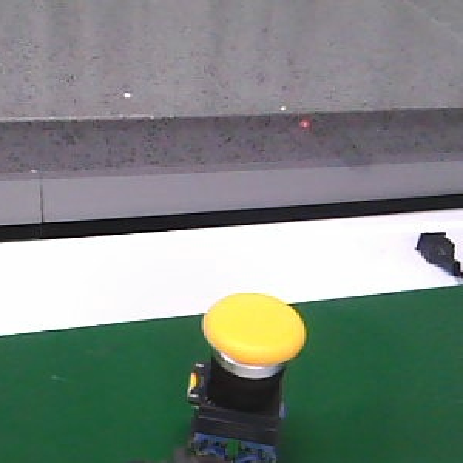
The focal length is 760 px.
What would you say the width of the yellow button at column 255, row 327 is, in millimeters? Approximately 39 millimeters.
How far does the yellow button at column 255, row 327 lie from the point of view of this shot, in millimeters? 288 millimeters or so.
